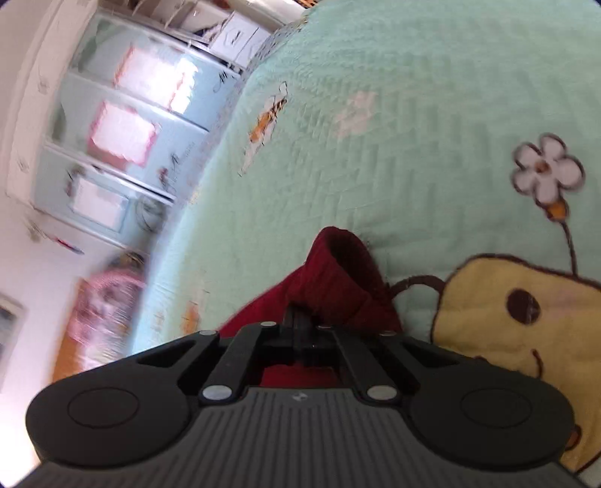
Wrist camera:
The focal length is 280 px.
**Question:** What's the front-to-back distance from the spot at pixel (227,283) to the spot at pixel (79,236), relative to the camera? I need it in feet. Round it. Format: JSON
**Answer:** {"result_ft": 6}

**Question:** Depth to the spot at pixel (89,205), please. I need it in feet. Round it. Format: JSON
**Answer:** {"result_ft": 7}

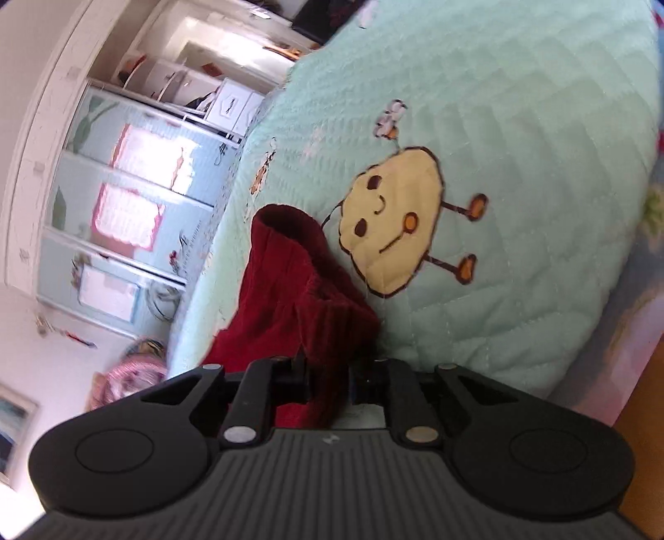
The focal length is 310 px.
**Question:** Depth to the spot at pixel (119,72), please. I need it in feet. Round it. Format: JSON
**Answer:** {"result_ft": 5}

